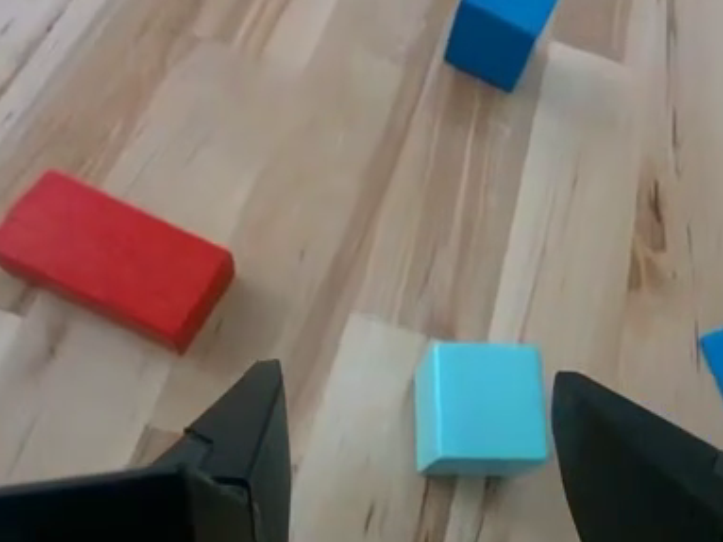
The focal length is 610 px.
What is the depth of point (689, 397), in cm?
19.7
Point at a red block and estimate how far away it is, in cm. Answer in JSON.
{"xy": [93, 250], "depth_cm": 16.9}
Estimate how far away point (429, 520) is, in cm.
16.8
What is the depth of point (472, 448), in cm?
14.9
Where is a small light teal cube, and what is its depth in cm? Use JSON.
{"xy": [478, 378], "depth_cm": 15.7}
